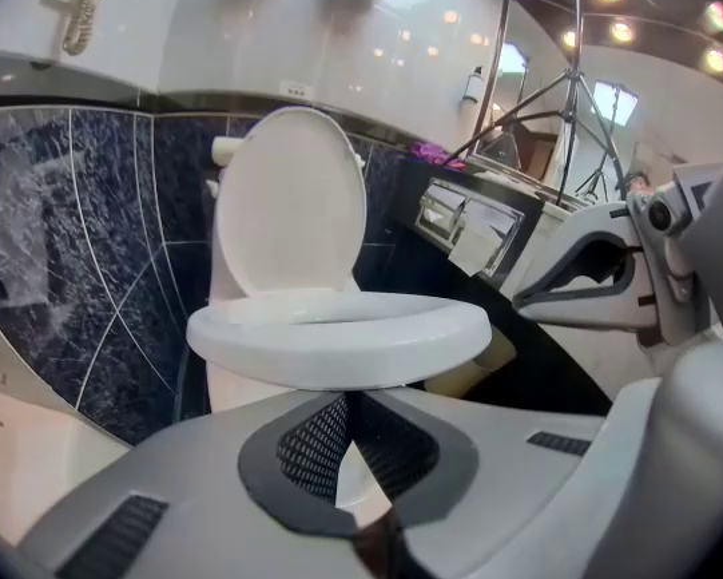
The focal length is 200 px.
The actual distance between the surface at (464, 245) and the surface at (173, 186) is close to 86 cm.
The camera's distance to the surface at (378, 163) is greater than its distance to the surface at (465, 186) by 19 cm.
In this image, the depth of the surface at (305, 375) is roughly 9 cm.
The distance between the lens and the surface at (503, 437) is 5 cm.
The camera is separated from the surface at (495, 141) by 71 cm.
